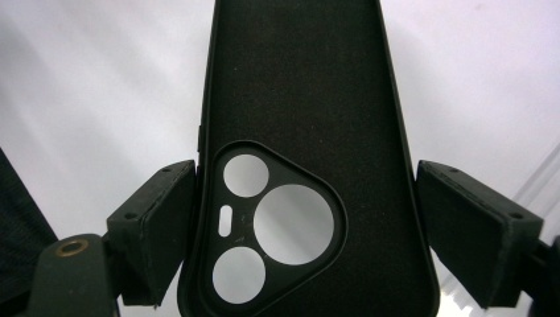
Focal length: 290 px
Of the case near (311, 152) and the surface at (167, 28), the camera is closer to the case near (311, 152).
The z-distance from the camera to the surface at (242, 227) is 87 millimeters.
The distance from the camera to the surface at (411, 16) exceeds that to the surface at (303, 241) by 46 millimeters.
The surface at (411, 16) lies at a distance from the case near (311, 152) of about 187 millimeters.
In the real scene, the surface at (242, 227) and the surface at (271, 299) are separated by 22 millimeters, point to point.
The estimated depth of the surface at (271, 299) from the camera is 80 millimeters.
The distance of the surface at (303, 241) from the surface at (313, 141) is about 94 millimeters.
